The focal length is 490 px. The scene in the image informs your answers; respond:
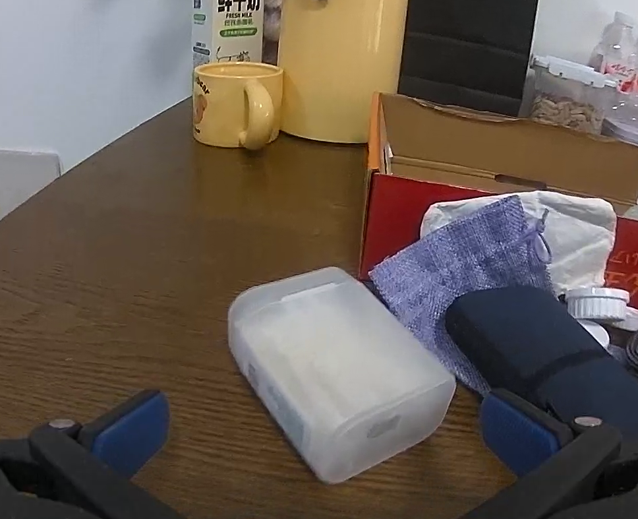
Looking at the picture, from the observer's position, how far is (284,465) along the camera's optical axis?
18.4cm

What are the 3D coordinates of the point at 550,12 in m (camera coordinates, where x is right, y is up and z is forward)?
(0.346, 0.374, 0.616)

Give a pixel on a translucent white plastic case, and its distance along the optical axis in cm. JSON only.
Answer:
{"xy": [335, 369], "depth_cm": 18.2}

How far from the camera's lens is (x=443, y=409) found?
0.632ft

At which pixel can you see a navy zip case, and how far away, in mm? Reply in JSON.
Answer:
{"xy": [546, 351], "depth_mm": 200}

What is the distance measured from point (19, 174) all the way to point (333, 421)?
103.2 cm

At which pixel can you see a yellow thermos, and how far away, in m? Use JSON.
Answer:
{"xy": [343, 23], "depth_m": 0.460}

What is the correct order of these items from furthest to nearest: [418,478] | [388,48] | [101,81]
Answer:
[101,81], [388,48], [418,478]

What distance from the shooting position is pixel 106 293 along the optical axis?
27.0 centimetres

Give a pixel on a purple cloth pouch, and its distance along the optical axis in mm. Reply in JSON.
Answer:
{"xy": [461, 266], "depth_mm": 256}

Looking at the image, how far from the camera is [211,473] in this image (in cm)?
17.7

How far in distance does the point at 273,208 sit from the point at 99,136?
25.23 inches

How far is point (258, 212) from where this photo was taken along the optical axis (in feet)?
1.22

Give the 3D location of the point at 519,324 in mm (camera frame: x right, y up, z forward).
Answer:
(95, -31, 219)

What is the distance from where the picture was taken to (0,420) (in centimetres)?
18.2

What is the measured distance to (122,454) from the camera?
0.11 m

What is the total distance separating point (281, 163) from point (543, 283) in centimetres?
28.1

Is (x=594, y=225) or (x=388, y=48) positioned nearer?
(x=594, y=225)

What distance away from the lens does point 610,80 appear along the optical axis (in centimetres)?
52.5

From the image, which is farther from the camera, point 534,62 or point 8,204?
point 8,204

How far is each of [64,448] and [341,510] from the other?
0.12 metres
